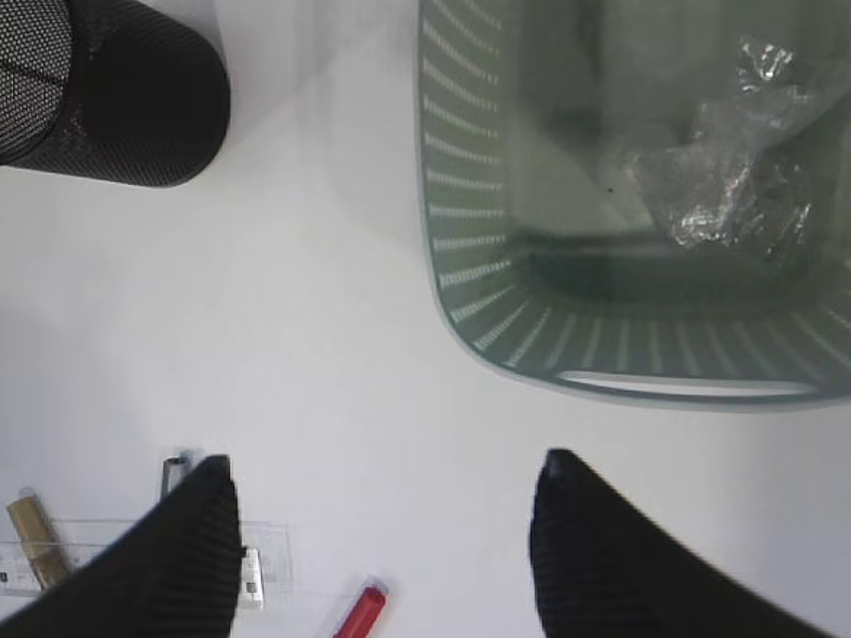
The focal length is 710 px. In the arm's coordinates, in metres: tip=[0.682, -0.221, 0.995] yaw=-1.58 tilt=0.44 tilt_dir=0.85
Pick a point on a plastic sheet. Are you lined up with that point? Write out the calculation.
Plastic sheet: at (727, 162)
Going straight down, the gripper lands at: (489, 357)
Offset right in the picture ≈ 0.069 m
Offset up in the picture ≈ 0.061 m
Picture right, in the arm's axes = (cos(yaw), sin(yaw)) = (cos(-1.58), sin(-1.58)) = (-0.009, -1.000)
Picture up, in the arm's axes = (-sin(yaw), cos(yaw)) = (1.000, -0.009)
Move = offset right × picture right + offset up × picture up = 0.069 × (-0.009, -1.000) + 0.061 × (1.000, -0.009) = (0.060, -0.070) m
New position = tip + move = (0.682, -0.221) + (0.060, -0.070) = (0.742, -0.291) m
Length of the move = √(0.060² + (-0.070)²) = 0.092 m
Lined up (within 0.02 m)? 0.092 ≥ 0.02, so no
